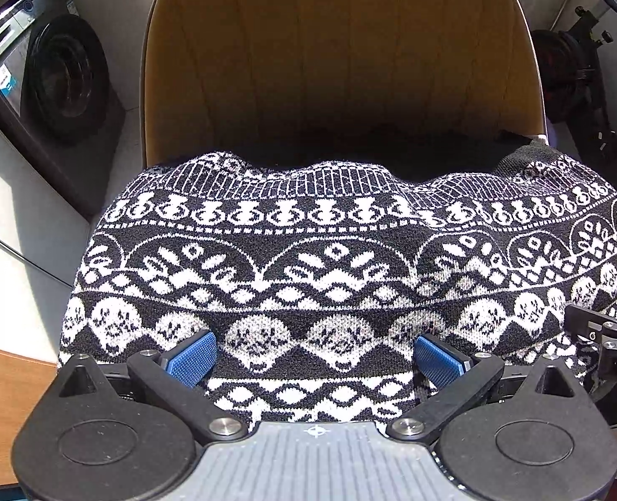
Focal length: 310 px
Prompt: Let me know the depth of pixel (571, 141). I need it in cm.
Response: Maybe 98.8 cm.

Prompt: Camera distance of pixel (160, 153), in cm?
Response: I'd estimate 22.5 cm.

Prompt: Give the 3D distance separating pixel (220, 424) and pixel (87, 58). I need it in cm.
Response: Around 124.5 cm, point to point.

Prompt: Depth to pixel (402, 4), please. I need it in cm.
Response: The camera is 19.3 cm from pixel (402, 4).

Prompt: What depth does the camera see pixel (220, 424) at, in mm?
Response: It's roughly 61 mm from the lens.

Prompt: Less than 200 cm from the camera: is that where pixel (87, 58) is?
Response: Yes.

